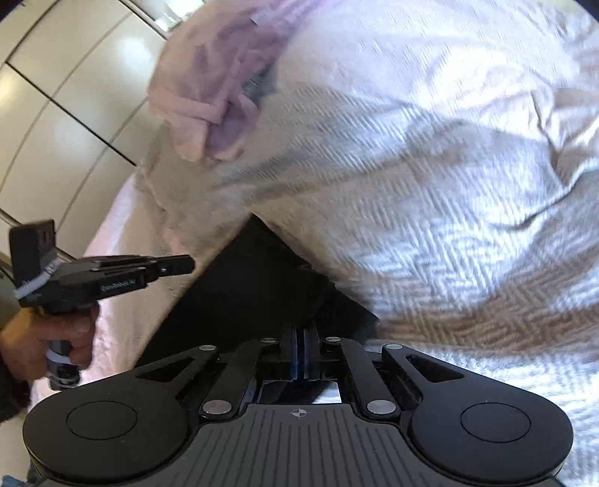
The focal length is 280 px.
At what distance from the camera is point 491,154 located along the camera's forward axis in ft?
0.488

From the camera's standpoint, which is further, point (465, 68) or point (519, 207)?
point (465, 68)

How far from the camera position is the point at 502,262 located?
0.416ft

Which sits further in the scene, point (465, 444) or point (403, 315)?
point (403, 315)

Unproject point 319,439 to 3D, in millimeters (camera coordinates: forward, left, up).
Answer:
(48, -5, -35)

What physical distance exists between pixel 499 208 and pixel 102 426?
0.203 meters

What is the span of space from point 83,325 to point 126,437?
0.817 feet

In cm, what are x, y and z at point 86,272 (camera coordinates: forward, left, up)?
(22.4, 20.9, -0.8)

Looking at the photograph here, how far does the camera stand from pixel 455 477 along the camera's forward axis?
0.111 feet

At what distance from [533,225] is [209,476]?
7.36 inches

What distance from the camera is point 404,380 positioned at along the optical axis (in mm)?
69

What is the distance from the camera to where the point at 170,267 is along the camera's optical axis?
11.73 inches

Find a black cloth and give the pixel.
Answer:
(258, 285)

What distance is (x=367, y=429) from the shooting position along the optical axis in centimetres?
5.0

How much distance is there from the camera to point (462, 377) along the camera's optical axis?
6.5 cm

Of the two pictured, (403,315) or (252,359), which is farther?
(403,315)

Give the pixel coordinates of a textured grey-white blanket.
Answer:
(431, 210)

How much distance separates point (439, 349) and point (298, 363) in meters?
0.091

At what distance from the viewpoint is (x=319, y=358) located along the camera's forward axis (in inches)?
3.65
